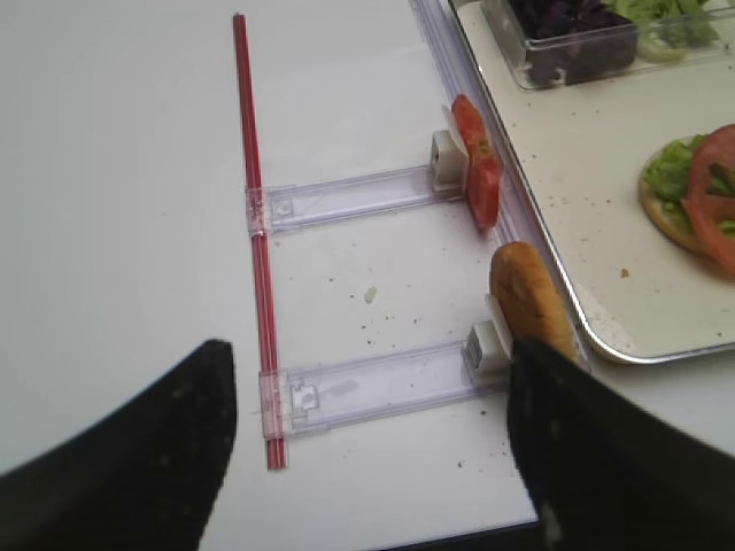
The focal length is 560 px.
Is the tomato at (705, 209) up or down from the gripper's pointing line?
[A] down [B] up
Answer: A
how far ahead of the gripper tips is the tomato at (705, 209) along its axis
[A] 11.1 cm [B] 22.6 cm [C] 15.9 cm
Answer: B
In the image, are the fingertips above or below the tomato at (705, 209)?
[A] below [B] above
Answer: A
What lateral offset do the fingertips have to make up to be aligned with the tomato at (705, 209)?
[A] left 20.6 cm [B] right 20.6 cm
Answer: B
